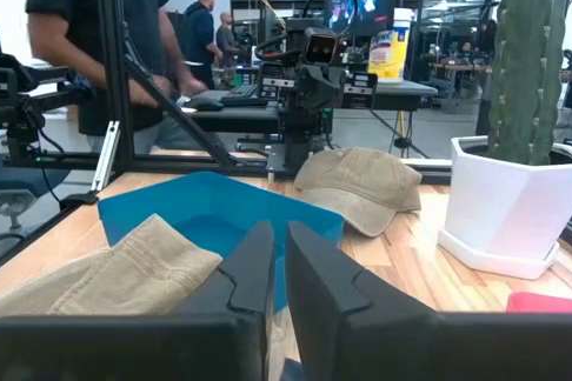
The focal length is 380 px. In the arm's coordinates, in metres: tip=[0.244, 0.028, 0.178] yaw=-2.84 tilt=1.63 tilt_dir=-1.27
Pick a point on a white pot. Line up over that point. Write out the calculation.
White pot: at (512, 211)
Spot straight below the gripper: below the image
Error right in the image ≈ 0.288 m
Error up in the image ≈ 0.289 m
Image right, in the arm's axes = (cos(yaw), sin(yaw)) = (cos(-2.84), sin(-2.84)) = (-0.955, -0.297)
Image up, in the arm's axes = (-sin(yaw), cos(yaw)) = (0.297, -0.955)
Move = error right × image right + error up × image up = 0.288 × (-0.955, -0.297) + 0.289 × (0.297, -0.955) = (-0.189, -0.362) m
New position = tip + move = (0.244, 0.028) + (-0.189, -0.362) = (0.055, -0.334) m
Length of the move = √((-0.189)² + (-0.362)²) = 0.408 m
Lined up before moving (within 0.02 m)? 0.408 ≥ 0.02, so no
